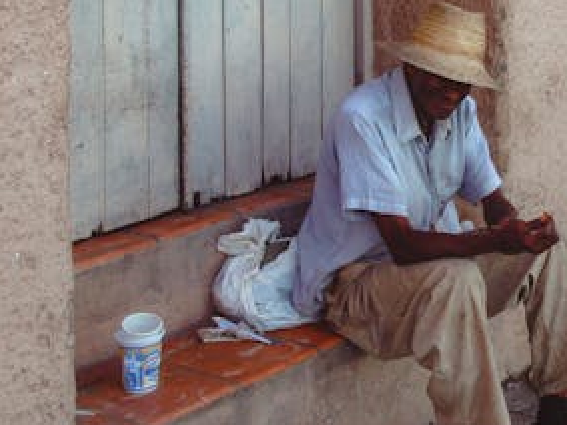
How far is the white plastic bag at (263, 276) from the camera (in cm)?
410.5
